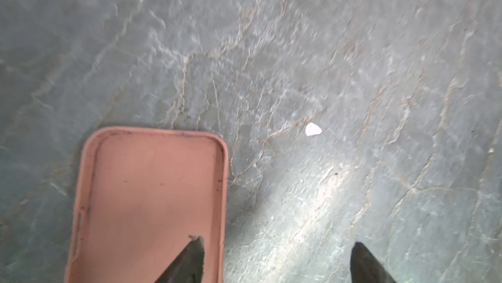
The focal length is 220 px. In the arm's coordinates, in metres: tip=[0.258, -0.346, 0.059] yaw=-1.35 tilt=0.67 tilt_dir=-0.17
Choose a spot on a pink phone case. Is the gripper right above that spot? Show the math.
Pink phone case: pixel (149, 214)
Where the gripper would land: (251, 219)
Error right in the image ≈ -0.060 m
Error up in the image ≈ 0.006 m
Image right, in the arm's axes = (cos(yaw), sin(yaw)) = (cos(-1.35), sin(-1.35)) = (0.219, -0.976)
Image up, in the arm's axes = (-sin(yaw), cos(yaw)) = (0.976, 0.219)
Move = error right × image right + error up × image up = -0.060 × (0.219, -0.976) + 0.006 × (0.976, 0.219) = (-0.007, 0.060) m
Target = tip + move = (0.258, -0.346) + (-0.007, 0.060) = (0.251, -0.286) m
Distance to move = √((-0.007)² + 0.060²) = 0.060 m
Lined up (within 0.02 m)? 0.060 ≥ 0.02, so no
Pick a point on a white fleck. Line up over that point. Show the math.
White fleck: pixel (312, 129)
Where the gripper would land: (251, 219)
Error right in the image ≈ 0.044 m
Error up in the image ≈ 0.056 m
Image right, in the arm's axes = (cos(yaw), sin(yaw)) = (cos(-1.35), sin(-1.35)) = (0.219, -0.976)
Image up, in the arm's axes = (-sin(yaw), cos(yaw)) = (0.976, 0.219)
Move = error right × image right + error up × image up = 0.044 × (0.219, -0.976) + 0.056 × (0.976, 0.219) = (0.064, -0.031) m
Target = tip + move = (0.258, -0.346) + (0.064, -0.031) = (0.322, -0.377) m
Distance to move = √(0.064² + (-0.031)²) = 0.071 m
Lined up before the move (within 0.02 m)? 0.071 ≥ 0.02, so no
